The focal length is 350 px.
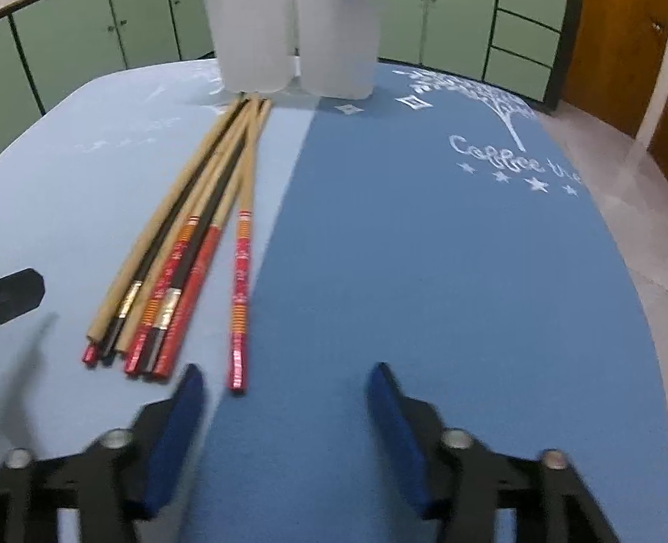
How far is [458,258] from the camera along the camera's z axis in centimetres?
16.8

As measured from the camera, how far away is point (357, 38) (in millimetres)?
237

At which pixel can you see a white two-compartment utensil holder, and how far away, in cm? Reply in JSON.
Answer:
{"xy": [253, 29], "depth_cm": 23.6}

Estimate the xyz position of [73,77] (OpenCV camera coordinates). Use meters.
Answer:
(-1.068, -0.856, 1.021)

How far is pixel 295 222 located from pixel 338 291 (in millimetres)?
47

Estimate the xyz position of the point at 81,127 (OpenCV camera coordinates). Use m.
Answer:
(-0.243, -0.148, 0.261)

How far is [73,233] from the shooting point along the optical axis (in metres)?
0.17

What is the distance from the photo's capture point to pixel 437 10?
1.44 meters

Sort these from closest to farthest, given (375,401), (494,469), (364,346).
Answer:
1. (494,469)
2. (375,401)
3. (364,346)

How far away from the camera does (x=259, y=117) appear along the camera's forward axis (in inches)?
9.62

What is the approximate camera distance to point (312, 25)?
0.23m

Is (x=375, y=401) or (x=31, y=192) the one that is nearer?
(x=375, y=401)

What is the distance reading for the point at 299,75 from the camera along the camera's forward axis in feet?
1.00

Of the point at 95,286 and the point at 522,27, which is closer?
the point at 95,286

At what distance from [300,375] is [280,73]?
0.868 ft

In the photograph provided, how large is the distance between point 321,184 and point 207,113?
0.463 feet

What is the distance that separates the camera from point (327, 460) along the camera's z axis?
0.11 metres

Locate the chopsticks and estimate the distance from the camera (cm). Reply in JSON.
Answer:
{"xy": [195, 231], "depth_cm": 16.6}

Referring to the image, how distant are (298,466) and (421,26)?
207.6 centimetres
